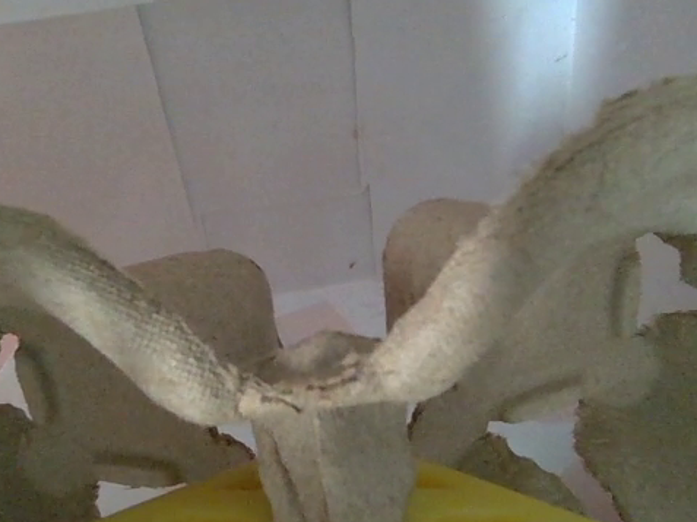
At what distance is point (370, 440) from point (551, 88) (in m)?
0.17

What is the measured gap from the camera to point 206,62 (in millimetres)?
180

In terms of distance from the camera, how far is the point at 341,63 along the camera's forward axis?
18.6 centimetres

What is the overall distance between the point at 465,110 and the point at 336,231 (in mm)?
62

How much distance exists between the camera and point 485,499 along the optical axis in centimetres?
7.2

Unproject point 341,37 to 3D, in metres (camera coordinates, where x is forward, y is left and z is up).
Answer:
(0.182, 0.002, 0.071)

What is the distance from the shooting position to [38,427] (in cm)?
9.4

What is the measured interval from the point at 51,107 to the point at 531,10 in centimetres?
15.7

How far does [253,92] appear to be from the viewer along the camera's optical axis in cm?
18.6

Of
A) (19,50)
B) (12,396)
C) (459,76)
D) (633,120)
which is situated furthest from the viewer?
(459,76)

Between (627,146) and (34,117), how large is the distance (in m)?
0.18

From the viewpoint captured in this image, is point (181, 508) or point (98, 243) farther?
point (98, 243)

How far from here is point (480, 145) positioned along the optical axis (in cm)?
20.7

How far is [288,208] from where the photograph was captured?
20.6 cm

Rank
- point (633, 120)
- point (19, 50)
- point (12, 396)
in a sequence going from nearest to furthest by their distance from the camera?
point (633, 120) < point (12, 396) < point (19, 50)

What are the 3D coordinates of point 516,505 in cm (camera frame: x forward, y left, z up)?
(7.1, -2.1, -3.0)

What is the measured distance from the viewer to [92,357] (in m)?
0.09

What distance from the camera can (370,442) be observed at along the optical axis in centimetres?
6.0

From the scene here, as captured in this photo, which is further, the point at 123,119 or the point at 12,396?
the point at 123,119

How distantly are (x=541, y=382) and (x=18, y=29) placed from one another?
6.83 inches

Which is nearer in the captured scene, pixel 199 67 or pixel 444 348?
pixel 444 348

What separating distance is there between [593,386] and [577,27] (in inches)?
5.26

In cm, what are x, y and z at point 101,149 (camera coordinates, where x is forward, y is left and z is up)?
(18.7, 8.2, 3.7)
